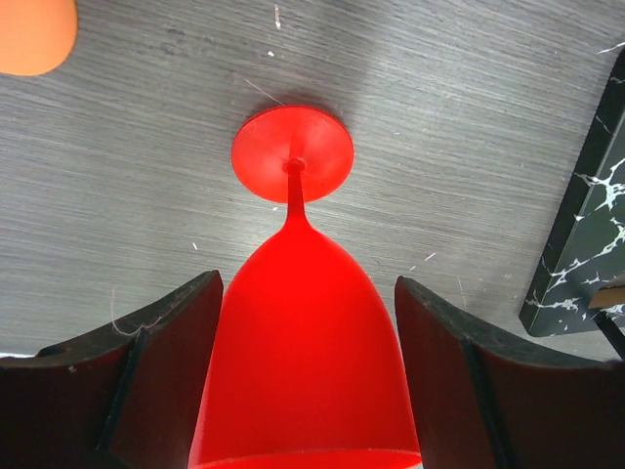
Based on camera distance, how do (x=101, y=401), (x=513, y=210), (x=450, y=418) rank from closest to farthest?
(x=101, y=401), (x=450, y=418), (x=513, y=210)

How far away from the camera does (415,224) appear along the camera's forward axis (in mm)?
284

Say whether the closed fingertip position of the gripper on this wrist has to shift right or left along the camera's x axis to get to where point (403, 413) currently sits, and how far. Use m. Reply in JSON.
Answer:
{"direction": "right", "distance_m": 0.030}

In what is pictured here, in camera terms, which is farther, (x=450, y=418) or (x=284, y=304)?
(x=284, y=304)

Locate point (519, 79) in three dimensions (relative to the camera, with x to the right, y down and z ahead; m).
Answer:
(0.117, -0.089, 0.215)

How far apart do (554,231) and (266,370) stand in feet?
0.886

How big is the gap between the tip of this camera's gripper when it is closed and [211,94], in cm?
12.6

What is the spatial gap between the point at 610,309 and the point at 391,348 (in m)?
0.317

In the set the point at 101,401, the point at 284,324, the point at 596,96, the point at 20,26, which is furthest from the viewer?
the point at 596,96

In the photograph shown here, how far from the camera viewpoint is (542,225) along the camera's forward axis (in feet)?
0.958

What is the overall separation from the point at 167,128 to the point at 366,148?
12.0 centimetres

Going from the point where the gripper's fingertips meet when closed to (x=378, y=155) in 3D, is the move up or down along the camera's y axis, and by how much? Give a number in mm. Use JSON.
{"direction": "up", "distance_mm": 68}

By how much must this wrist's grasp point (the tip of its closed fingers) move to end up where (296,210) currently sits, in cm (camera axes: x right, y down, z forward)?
(-0.5, -2.9, 3.0)

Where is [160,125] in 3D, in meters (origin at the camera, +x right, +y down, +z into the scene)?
(-0.088, -0.064, 0.221)

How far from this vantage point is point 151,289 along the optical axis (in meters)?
0.315

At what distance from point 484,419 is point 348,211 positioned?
209 millimetres

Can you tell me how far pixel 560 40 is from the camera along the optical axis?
20.2cm

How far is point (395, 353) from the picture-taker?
0.133 metres

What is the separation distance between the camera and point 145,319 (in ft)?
0.305

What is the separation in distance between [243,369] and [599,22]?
0.796 feet

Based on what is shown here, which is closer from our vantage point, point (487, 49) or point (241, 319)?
point (241, 319)

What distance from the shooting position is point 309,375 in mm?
112

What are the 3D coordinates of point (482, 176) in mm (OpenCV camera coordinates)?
(115, -41, 258)

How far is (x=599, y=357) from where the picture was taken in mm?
436

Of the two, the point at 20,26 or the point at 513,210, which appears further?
the point at 513,210

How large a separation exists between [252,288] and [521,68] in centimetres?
19.3

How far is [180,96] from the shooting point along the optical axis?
21.1cm
